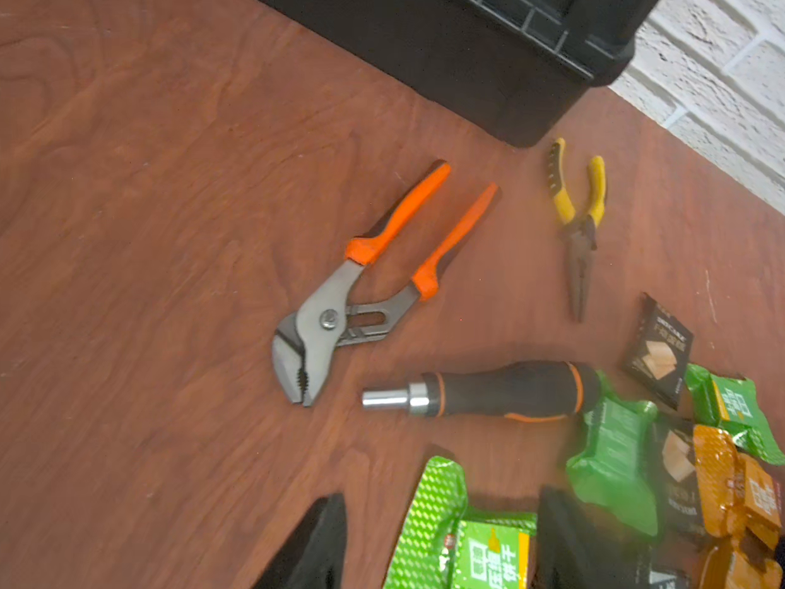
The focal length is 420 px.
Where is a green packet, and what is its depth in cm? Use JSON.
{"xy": [461, 548], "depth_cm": 22.1}
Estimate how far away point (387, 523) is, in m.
0.23
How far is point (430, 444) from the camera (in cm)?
25.3
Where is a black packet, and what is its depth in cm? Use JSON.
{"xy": [659, 351], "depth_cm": 33.4}
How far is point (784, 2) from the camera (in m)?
0.40
